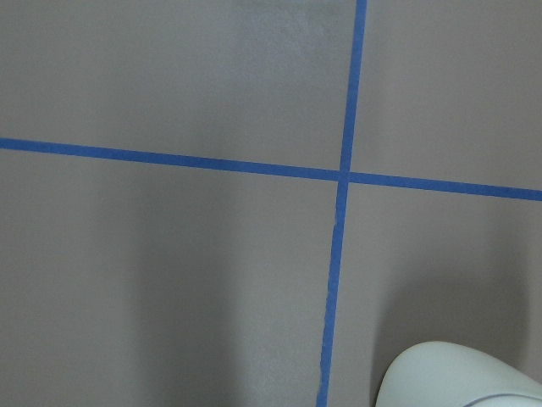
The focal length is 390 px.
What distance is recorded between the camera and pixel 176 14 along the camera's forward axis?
369 millimetres

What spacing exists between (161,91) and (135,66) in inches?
1.35

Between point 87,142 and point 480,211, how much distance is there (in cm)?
37.7

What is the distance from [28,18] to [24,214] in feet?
0.609

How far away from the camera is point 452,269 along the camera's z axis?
14.61 inches

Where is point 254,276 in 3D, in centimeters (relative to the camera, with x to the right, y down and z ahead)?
(-1.7, 7.0, 37.0)

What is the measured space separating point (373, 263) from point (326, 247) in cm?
4.7

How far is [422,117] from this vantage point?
37.1 centimetres

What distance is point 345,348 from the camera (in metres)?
0.370

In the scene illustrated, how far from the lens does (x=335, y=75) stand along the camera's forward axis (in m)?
0.370

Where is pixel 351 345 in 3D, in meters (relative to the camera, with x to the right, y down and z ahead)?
(0.075, 0.135, 0.370)

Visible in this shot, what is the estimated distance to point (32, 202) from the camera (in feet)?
1.205

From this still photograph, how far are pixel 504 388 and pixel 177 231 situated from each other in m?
0.285

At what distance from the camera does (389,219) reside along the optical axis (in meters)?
0.371

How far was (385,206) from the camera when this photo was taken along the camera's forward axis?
37.1 centimetres

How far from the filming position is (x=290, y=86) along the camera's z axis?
37.0 cm

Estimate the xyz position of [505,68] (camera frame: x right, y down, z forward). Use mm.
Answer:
(222, -127, 371)

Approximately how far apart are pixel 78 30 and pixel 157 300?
26.5cm
